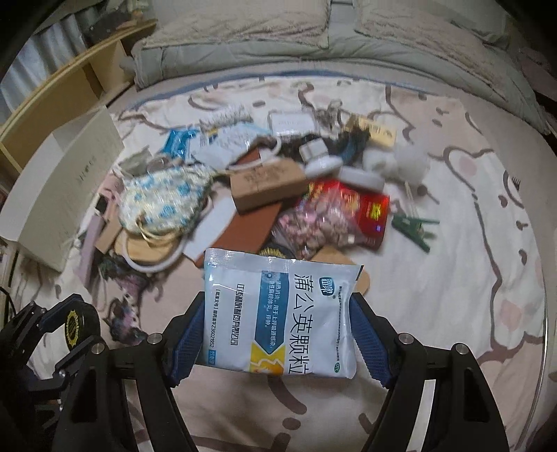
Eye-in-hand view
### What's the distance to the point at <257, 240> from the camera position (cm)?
Roughly 18.6 cm from the viewpoint.

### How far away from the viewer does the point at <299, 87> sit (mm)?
337 mm from the camera.

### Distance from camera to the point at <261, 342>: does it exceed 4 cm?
Yes.

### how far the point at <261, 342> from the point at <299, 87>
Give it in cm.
My estimate is 42.0 cm.

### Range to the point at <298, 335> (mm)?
Approximately 100 mm.

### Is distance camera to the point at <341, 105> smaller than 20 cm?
No.

